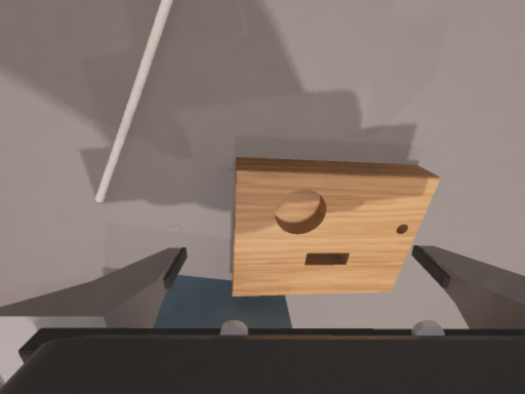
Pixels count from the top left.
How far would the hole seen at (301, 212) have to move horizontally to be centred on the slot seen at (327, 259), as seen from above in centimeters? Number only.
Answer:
3.6
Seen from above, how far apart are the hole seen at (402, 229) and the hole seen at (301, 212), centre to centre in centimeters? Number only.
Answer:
5.9
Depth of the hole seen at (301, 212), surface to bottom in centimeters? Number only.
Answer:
1.1
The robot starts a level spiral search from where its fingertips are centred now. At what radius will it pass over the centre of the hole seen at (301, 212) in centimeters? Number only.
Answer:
0.9
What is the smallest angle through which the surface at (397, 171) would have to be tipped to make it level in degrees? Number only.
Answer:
89
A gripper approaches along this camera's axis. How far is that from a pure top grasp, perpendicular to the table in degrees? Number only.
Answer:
28
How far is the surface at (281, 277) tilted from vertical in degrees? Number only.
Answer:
90
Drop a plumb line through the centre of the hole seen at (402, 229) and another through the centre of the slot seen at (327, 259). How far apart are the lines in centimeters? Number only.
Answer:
4.4
